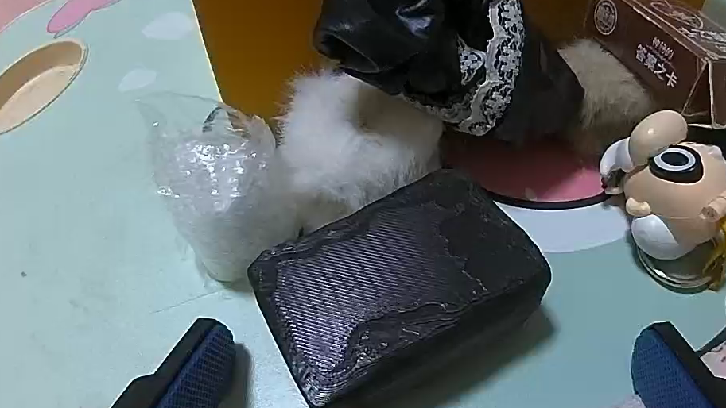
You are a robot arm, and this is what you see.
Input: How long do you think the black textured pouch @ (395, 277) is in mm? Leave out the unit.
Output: 58
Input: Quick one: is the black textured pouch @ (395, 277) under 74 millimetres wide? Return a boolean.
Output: true
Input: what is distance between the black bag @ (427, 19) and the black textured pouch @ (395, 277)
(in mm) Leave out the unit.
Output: 59
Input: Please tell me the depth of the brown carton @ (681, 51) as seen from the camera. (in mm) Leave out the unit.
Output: 122
